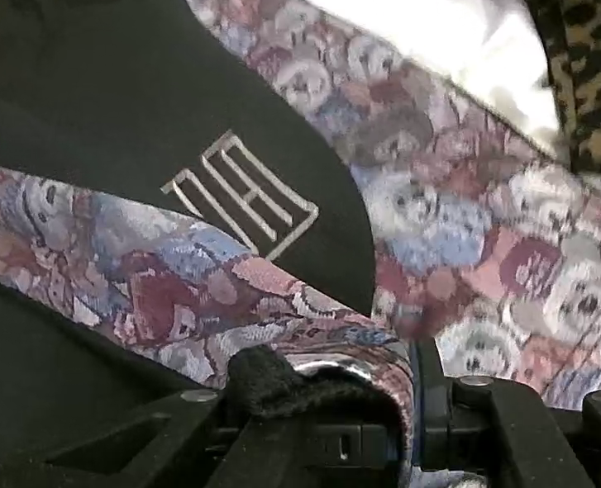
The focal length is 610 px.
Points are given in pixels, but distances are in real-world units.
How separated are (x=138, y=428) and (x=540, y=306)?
17.7 cm

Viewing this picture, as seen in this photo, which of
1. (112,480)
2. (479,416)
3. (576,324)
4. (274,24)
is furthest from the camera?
(274,24)

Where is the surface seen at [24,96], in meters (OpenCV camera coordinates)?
(-0.161, -0.081, 0.322)

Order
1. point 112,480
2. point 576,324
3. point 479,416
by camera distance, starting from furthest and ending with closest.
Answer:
point 576,324, point 479,416, point 112,480

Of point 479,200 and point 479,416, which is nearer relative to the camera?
point 479,416

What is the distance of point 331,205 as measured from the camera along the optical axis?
0.254m

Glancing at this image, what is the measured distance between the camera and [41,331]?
24.8cm

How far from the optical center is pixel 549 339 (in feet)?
0.690

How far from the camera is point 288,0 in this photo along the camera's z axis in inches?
12.56

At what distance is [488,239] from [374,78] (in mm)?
98

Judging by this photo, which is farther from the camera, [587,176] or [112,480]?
[587,176]

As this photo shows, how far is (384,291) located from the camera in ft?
0.786

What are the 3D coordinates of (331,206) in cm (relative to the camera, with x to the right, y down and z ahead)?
(1.3, -1.5, 25.4)

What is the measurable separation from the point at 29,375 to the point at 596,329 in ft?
0.753

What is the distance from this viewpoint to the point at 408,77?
10.69 inches

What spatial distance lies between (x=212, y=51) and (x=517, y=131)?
6.38 inches

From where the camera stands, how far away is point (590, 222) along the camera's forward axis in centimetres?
21.6

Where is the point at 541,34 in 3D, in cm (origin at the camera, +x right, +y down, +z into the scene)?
(11.5, -10.3, 27.1)

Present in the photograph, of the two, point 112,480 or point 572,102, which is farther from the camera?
point 572,102

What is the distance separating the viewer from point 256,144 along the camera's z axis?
275 millimetres

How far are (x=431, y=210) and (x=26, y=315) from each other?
18.0cm

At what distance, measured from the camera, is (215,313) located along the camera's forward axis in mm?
195

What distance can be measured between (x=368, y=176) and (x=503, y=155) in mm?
58
